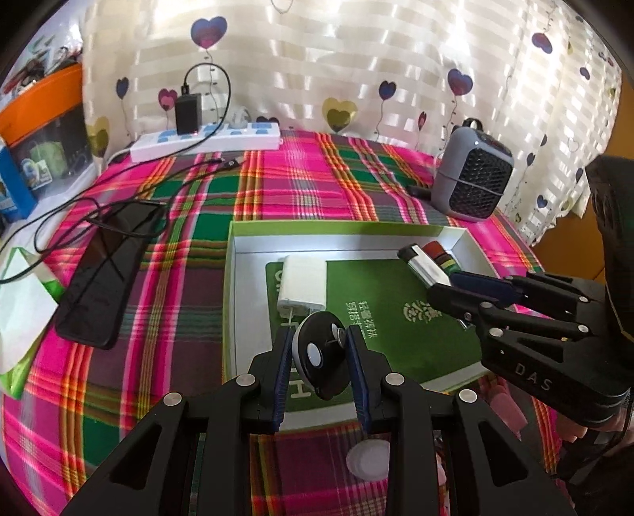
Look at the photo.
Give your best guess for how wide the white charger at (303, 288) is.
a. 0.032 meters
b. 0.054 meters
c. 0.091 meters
a. 0.032 meters
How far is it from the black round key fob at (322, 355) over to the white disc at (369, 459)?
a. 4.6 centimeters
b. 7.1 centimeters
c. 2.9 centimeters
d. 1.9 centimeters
b. 7.1 centimeters
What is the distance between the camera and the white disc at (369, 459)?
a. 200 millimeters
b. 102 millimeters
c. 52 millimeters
b. 102 millimeters
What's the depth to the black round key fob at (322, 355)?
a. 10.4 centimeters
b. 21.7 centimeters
a. 10.4 centimeters
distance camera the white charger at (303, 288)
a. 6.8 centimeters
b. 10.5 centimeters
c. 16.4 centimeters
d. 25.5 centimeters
c. 16.4 centimeters
